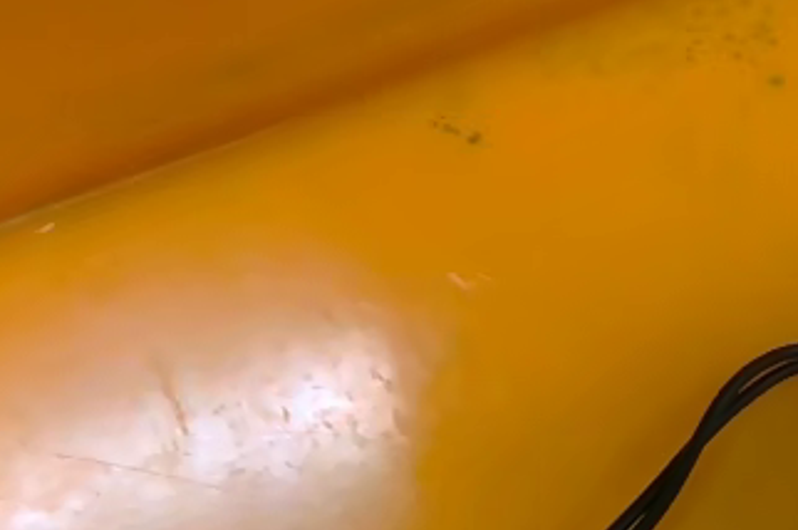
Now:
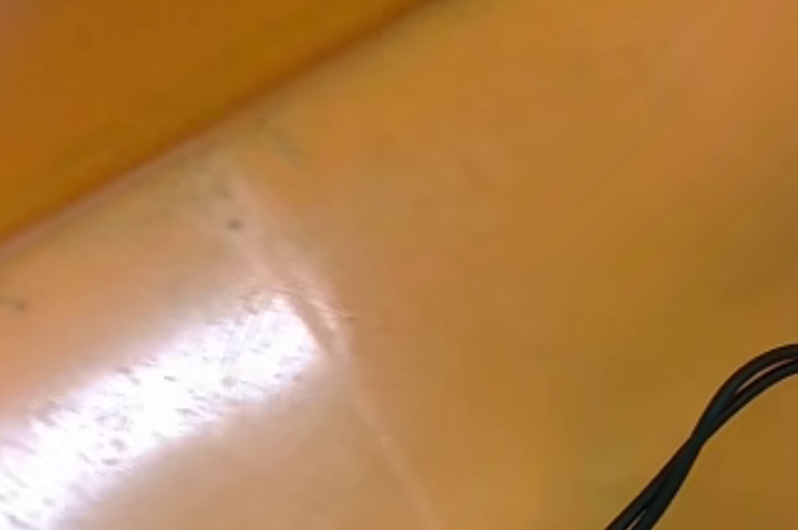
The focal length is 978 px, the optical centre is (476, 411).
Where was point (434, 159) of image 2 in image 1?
out of view
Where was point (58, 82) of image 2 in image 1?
out of view
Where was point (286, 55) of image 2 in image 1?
out of view
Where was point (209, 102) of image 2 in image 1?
out of view
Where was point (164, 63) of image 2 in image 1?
out of view
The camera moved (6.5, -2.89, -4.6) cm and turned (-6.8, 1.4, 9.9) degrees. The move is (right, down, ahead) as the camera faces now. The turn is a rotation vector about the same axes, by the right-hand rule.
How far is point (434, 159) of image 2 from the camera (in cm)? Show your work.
In image 1: out of view, so can't triangulate
Depth ≈ 16.0 cm
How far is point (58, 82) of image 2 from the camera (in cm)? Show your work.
In image 1: out of view, so can't triangulate
Depth ≈ 12.5 cm
